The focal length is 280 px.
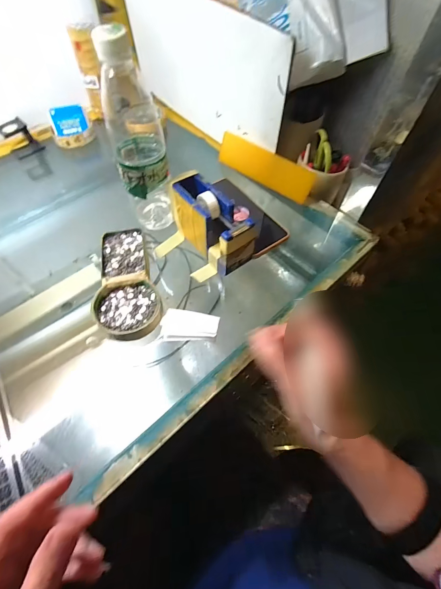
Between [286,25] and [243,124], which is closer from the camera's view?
[286,25]

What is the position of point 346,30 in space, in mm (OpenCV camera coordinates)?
(165, -344, 362)

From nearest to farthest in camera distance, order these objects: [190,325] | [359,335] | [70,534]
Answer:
[70,534] < [190,325] < [359,335]

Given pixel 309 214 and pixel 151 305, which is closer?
pixel 151 305

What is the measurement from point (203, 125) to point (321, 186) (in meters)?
0.282

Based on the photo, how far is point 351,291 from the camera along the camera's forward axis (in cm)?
124.1

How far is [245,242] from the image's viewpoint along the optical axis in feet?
1.105

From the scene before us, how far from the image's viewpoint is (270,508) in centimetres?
42.0

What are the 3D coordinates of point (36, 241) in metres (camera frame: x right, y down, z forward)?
(-0.507, -0.146, 0.764)

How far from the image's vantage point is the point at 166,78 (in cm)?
58.3

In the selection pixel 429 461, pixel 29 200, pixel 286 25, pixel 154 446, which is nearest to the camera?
pixel 154 446

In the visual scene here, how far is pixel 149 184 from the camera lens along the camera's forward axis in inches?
14.09

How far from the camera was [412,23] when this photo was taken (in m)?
0.330

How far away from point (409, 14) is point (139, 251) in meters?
0.438

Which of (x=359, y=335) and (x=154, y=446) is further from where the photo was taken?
(x=359, y=335)

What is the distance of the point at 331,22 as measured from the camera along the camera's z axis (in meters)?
0.358

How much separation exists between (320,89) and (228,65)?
0.512 feet

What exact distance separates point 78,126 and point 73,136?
0.083 feet

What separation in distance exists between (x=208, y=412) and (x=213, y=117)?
600 mm

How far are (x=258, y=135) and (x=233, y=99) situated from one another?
3.21 inches

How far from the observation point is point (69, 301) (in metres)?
0.546

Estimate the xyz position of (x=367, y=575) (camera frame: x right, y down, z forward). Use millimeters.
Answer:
(108, 206, 203)

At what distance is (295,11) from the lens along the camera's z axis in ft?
1.197
